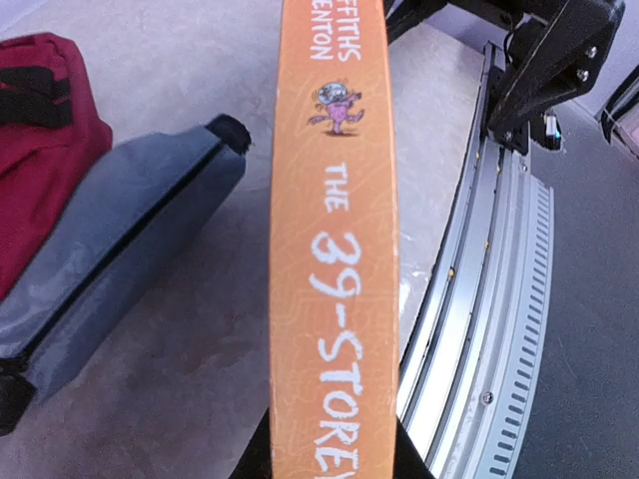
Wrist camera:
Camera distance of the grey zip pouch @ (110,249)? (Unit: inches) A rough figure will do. 6
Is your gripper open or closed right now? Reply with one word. Closed
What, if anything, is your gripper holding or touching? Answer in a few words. An orange book
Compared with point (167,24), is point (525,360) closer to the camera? yes
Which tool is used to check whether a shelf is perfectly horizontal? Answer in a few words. A spirit level
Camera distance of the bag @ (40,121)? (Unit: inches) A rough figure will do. 6
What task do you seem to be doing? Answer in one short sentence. I seem to be picking up or moving a book.
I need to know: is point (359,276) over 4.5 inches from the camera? no
